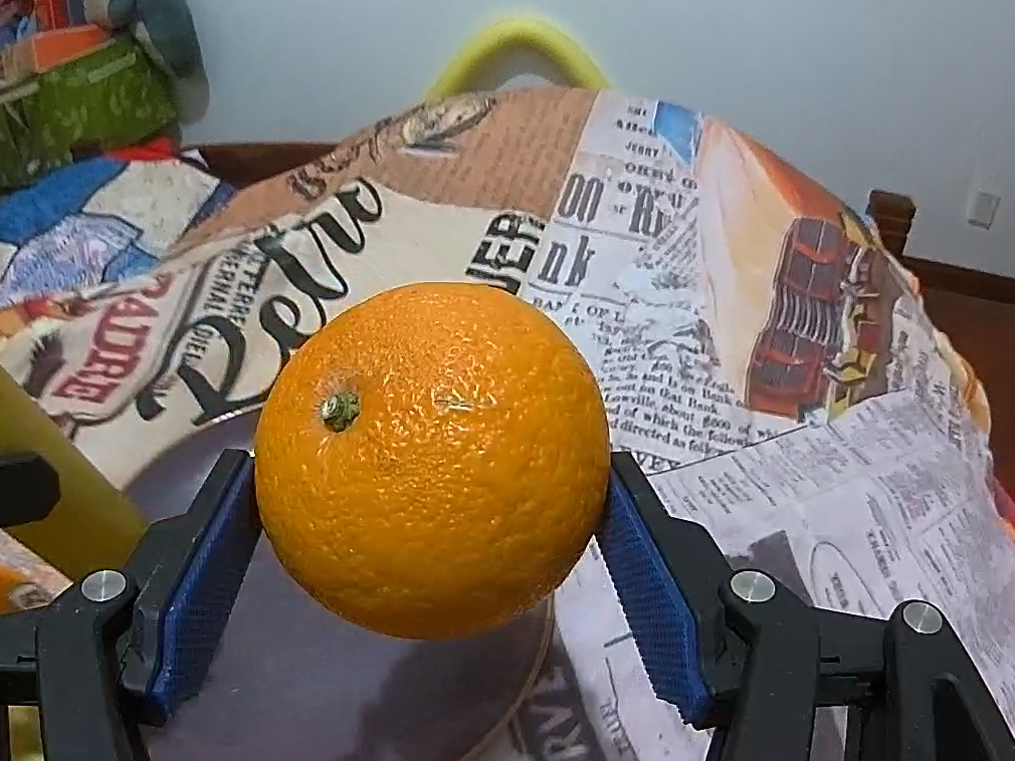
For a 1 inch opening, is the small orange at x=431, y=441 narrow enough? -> nope
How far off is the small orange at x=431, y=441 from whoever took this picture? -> about 3.4 inches
